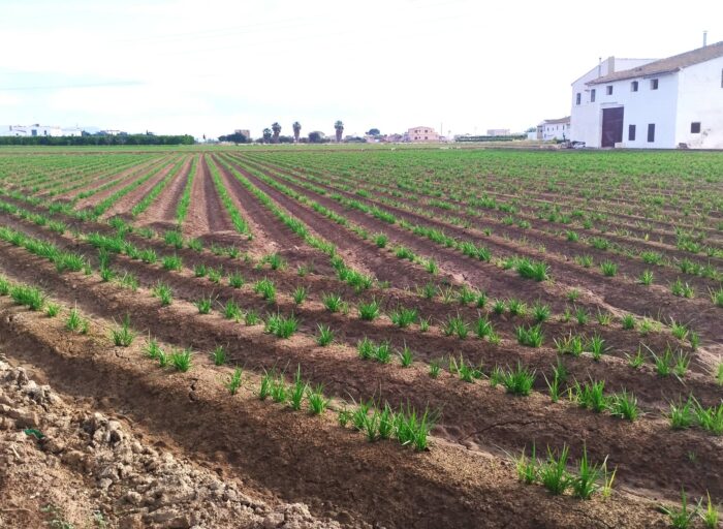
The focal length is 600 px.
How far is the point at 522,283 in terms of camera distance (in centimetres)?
996

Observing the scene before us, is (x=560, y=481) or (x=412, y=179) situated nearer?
(x=560, y=481)

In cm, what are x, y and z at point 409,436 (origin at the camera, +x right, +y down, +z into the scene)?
(36, 130, 452)

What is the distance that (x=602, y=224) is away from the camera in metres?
15.3

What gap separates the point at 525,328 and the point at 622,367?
1.72 metres

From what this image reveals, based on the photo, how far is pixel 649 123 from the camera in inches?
2218

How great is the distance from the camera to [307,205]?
20.7 meters

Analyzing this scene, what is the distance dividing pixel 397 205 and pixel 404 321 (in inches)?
494

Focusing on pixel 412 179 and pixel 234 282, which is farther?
pixel 412 179

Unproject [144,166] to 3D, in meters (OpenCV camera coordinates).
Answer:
(-16.07, -7.21, 44.25)

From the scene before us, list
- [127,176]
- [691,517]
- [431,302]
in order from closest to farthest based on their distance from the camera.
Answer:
[691,517], [431,302], [127,176]

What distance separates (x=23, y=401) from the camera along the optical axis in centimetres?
531

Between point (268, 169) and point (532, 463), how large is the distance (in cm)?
3758

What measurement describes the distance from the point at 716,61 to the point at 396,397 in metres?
59.2

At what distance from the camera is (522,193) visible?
22.4m

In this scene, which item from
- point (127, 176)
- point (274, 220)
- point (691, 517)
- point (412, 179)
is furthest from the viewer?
point (127, 176)

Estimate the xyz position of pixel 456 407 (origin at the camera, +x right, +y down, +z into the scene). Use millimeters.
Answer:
(858, 1298, 5434)

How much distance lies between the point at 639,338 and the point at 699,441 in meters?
2.66

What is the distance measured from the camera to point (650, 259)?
10984 mm

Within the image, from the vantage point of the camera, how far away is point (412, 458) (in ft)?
14.3

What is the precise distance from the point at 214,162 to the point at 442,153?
929 inches

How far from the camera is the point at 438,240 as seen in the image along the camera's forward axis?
1322cm
